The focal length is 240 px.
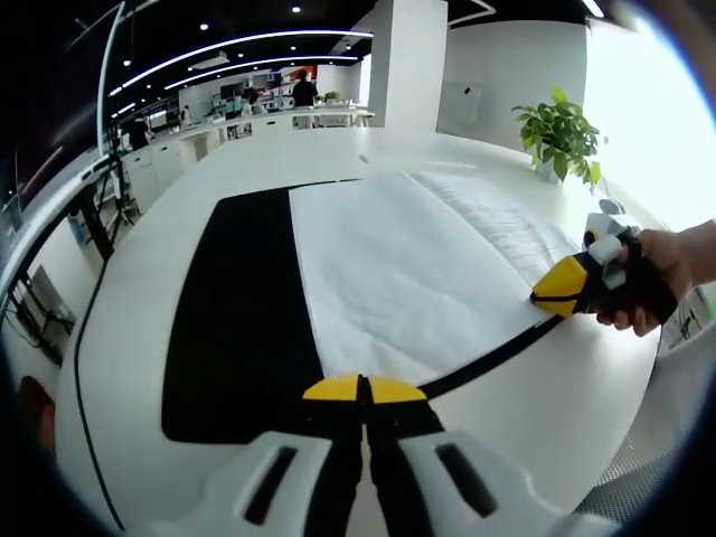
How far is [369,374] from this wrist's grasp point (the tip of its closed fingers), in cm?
0.8

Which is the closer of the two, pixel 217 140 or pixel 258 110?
pixel 217 140

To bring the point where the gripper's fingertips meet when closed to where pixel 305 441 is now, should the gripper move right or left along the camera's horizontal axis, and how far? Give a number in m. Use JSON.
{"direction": "left", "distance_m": 0.019}

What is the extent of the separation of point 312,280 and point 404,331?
80mm

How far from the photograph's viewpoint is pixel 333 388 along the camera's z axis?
9.3 centimetres

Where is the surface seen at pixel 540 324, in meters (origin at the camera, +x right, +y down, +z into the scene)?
(0.149, 0.047, 0.149)

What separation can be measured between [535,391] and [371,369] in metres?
0.113

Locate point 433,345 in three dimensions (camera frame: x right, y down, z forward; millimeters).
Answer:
(45, 48, 138)

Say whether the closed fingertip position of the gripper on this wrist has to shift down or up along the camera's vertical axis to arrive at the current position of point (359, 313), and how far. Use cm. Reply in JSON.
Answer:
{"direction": "up", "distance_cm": 2.8}

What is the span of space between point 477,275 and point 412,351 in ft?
0.310

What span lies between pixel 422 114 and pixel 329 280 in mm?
3118

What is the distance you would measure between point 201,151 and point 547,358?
10.831 ft

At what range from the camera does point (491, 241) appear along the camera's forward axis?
0.221 m

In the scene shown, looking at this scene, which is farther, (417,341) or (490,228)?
(490,228)

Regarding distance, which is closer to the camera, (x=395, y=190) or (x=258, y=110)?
(x=395, y=190)

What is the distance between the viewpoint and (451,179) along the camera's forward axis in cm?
36.1

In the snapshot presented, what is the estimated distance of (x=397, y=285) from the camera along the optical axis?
176mm

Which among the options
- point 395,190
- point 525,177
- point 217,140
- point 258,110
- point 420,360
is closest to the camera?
point 420,360

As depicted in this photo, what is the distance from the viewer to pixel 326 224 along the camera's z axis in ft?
0.795

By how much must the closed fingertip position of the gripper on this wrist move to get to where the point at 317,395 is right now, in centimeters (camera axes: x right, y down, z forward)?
(-2.2, -0.6, -2.9)

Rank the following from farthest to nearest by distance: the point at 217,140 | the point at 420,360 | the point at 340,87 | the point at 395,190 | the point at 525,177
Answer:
the point at 340,87 > the point at 217,140 > the point at 525,177 > the point at 395,190 > the point at 420,360

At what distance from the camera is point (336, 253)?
20.6 cm

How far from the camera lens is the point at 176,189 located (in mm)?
363

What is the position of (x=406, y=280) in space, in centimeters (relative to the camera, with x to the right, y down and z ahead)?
(3.5, 0.9, 18.1)

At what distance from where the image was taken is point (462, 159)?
0.562m

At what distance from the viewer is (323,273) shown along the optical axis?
18.6 cm

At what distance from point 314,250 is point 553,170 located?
86.1 centimetres
